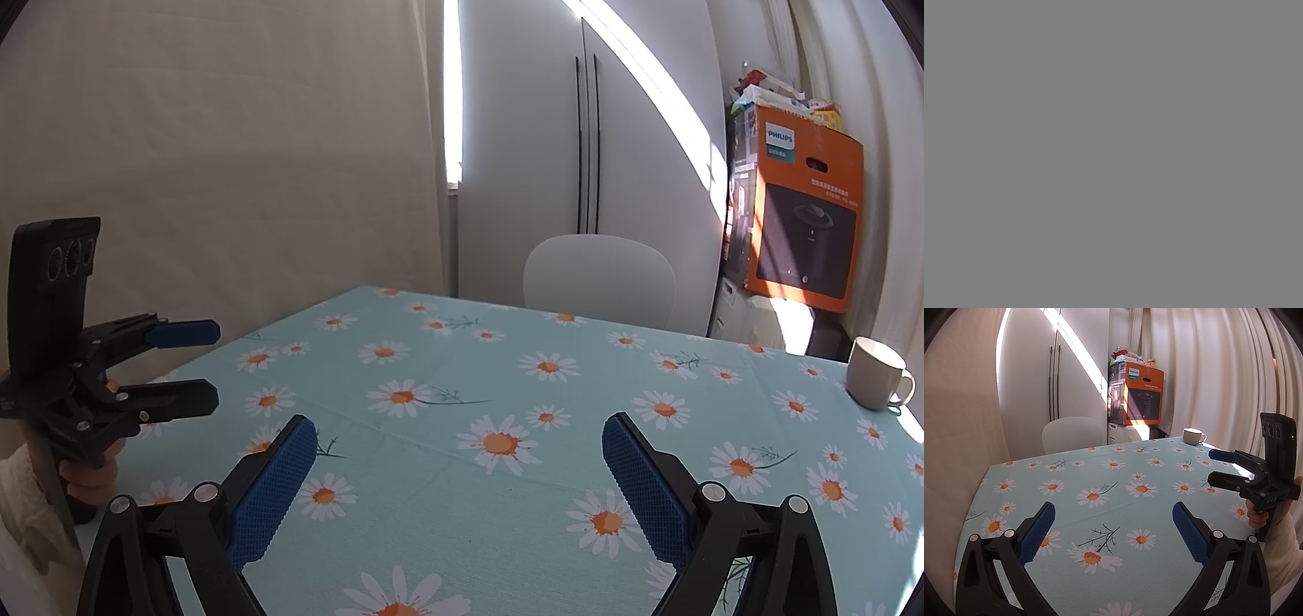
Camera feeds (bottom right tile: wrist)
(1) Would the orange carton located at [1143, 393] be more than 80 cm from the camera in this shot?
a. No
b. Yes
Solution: b
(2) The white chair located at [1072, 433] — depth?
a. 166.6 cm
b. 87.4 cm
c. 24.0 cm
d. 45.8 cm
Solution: b
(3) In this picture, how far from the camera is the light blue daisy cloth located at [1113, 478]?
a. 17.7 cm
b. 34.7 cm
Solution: b
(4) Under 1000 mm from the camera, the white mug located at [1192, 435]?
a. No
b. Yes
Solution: b
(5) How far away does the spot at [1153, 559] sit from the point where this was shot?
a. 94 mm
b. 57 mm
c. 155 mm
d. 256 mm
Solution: c
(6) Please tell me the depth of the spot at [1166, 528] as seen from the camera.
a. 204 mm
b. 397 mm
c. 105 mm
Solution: a
